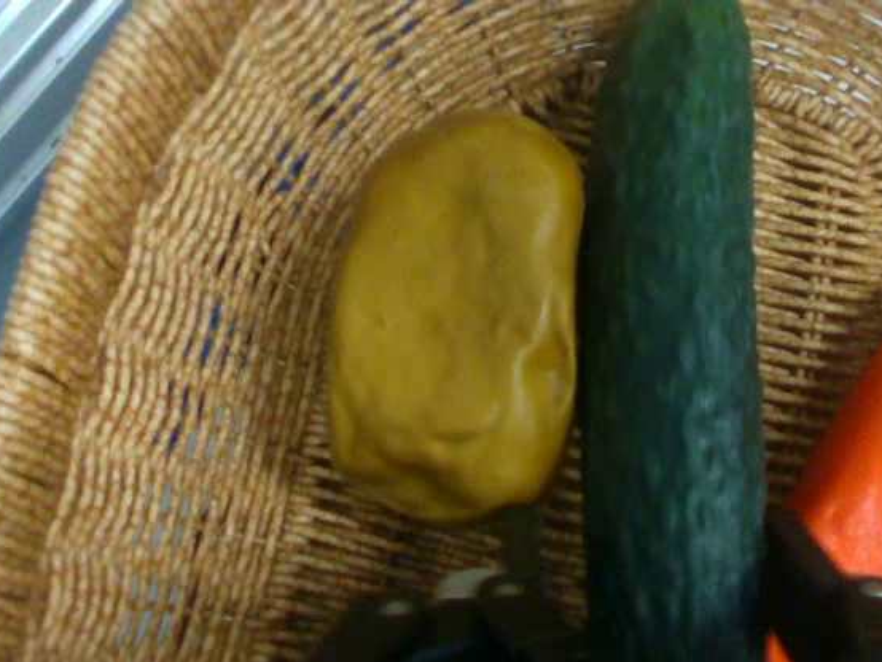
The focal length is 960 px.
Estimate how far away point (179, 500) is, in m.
0.22
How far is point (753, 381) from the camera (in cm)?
19.3
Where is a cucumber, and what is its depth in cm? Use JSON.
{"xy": [672, 365], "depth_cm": 18.8}
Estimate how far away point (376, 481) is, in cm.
20.4
